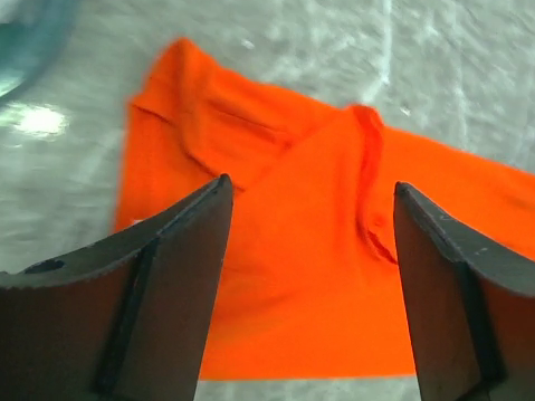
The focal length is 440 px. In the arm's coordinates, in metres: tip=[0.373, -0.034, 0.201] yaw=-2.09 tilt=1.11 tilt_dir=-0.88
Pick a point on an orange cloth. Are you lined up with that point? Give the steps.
Orange cloth: at (309, 307)
Going straight down, the gripper lands at: (164, 186)
Error right in the picture ≈ 0.122 m
Error up in the picture ≈ -0.098 m
Picture right, in the arm's axes = (cos(yaw), sin(yaw)) = (cos(-2.09), sin(-2.09)) = (-0.496, -0.868)
Picture up, in the arm's axes = (-sin(yaw), cos(yaw)) = (0.868, -0.496)
Move = error right * picture right + error up * picture up = 0.122 * (-0.496, -0.868) + (-0.098) * (0.868, -0.496) = (-0.146, -0.057) m
New position = tip + move = (0.373, -0.034) + (-0.146, -0.057) = (0.227, -0.091) m
Distance to move = sqrt((-0.146)^2 + (-0.057)^2) = 0.157 m
Lined up (within 0.02 m)? 0.157 >= 0.02, so no
